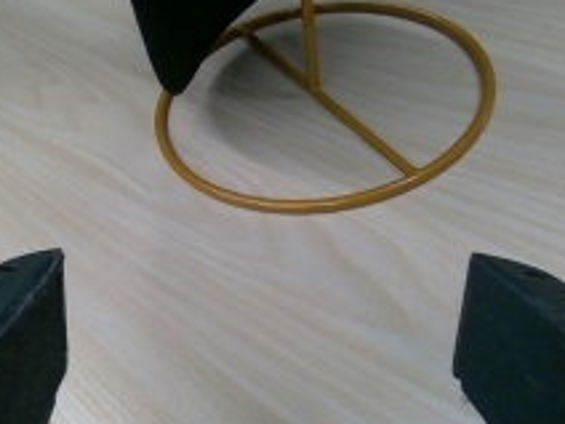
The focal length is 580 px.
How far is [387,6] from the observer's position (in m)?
0.33

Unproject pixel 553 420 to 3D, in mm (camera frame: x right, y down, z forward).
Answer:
(35, 27, 79)

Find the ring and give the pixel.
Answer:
[307,204]

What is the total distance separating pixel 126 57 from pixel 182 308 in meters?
0.19

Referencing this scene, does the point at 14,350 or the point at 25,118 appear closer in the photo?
the point at 14,350

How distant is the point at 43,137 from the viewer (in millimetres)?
299

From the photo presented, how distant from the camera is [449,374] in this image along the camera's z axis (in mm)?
186

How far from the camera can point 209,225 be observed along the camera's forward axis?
0.24 meters

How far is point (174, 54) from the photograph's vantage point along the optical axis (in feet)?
0.71

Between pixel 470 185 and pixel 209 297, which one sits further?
pixel 470 185

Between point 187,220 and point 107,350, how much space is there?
6.6 centimetres

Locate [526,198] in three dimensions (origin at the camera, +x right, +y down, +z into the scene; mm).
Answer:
(90, -5, 230)

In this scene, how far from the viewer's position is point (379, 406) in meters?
0.18

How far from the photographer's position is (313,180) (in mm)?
250

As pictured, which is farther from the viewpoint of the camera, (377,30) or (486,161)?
(377,30)

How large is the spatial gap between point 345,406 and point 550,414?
0.11m

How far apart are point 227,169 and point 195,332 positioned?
0.274 feet

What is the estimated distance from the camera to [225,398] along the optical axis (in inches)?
7.41
